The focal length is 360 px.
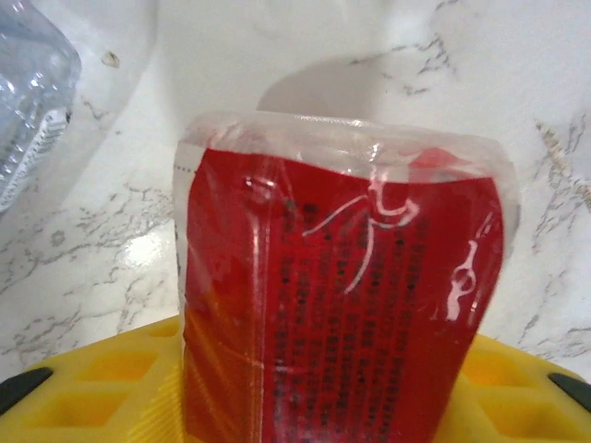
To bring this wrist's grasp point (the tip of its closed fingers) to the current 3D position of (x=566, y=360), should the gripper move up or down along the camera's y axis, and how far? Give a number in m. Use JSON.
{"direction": "down", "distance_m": 0.020}

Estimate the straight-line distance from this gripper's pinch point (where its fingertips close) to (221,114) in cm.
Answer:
6.5

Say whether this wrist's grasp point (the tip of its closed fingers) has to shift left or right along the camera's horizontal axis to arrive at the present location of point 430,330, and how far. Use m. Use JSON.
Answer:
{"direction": "right", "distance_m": 0.020}

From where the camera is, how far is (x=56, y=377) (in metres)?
0.062

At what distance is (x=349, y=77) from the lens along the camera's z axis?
104 mm

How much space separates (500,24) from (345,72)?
0.150ft

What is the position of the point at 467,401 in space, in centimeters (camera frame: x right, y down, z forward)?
(2.7, 2.8, 5.6)

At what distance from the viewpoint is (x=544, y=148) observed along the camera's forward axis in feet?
0.359

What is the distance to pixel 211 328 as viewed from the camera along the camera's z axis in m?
0.059

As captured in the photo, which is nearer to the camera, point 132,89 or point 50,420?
point 50,420

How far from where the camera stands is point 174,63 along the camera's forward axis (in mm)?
102

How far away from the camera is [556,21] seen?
10.2cm

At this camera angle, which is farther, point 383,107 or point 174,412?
point 383,107

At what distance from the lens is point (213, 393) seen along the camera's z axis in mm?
62

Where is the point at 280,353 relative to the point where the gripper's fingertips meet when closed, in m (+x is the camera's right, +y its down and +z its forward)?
(-0.003, -0.009, -0.039)

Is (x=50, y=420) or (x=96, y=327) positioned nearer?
(x=50, y=420)

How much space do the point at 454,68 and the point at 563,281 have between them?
0.260 feet

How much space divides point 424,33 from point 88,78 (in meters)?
0.096

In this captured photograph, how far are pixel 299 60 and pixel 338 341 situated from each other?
0.261 feet

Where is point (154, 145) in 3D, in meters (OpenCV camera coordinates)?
(-0.041, -0.022, 0.107)

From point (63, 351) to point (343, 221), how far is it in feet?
0.390

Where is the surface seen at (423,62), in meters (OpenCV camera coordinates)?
(0.037, -0.045, 0.103)

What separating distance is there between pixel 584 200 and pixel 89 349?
14.3cm

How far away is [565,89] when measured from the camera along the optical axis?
0.106 meters

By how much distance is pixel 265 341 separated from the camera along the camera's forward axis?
0.056 m
